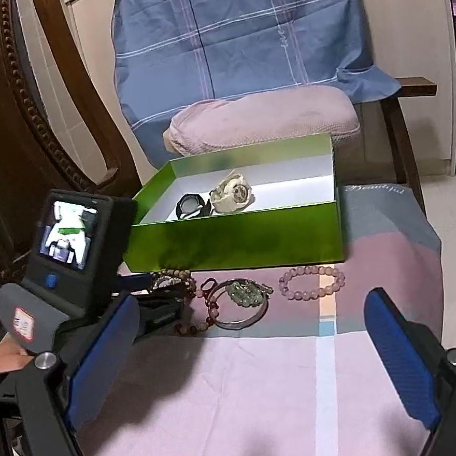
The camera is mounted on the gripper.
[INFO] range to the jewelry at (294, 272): 32.3 cm
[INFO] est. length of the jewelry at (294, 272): 6.4 cm
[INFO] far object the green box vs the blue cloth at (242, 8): the blue cloth
